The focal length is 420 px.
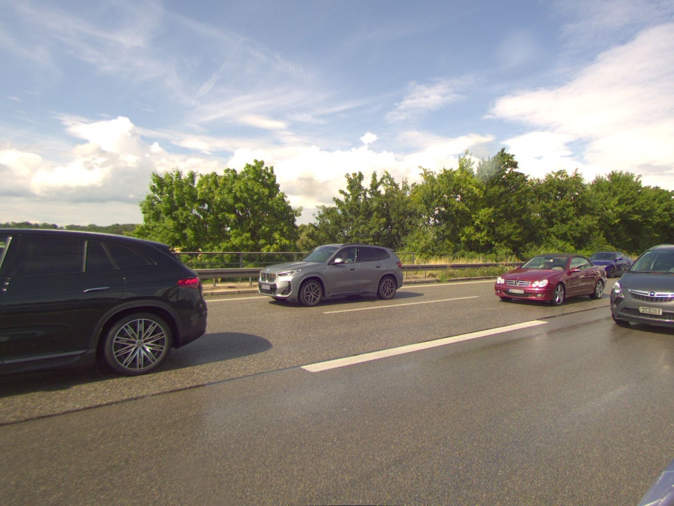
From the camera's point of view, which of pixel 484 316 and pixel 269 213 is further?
pixel 269 213

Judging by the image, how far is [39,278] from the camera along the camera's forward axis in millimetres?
4457

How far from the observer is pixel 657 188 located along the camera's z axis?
50.7 m

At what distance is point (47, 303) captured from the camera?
4494 mm

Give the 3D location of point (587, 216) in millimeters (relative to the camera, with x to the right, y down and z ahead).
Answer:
(23179, -3291, 37845)

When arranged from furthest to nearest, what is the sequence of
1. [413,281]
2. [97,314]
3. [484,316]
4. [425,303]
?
1. [413,281]
2. [425,303]
3. [484,316]
4. [97,314]

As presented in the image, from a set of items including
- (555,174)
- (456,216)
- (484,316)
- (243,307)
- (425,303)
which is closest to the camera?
(484,316)

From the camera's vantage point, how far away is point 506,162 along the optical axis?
30.8 metres

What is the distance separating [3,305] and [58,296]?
0.46m

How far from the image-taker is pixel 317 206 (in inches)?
1202

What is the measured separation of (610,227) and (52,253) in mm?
50166

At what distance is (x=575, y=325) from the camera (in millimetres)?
8103

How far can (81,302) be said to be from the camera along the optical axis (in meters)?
4.69

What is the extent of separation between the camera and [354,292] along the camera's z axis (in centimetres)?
1187

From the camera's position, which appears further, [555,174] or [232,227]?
[555,174]

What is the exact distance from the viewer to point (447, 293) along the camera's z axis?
45.4ft

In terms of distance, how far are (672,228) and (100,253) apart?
67127 mm

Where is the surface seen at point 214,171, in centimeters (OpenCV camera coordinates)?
(-661, -425, 2293)

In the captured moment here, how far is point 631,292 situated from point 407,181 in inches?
1109

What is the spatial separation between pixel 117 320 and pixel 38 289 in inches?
32.2

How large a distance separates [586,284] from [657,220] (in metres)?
44.3

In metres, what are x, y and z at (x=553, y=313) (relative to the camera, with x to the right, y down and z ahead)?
(4.99, 1.35, 9.46)

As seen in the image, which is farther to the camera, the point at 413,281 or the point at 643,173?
the point at 643,173
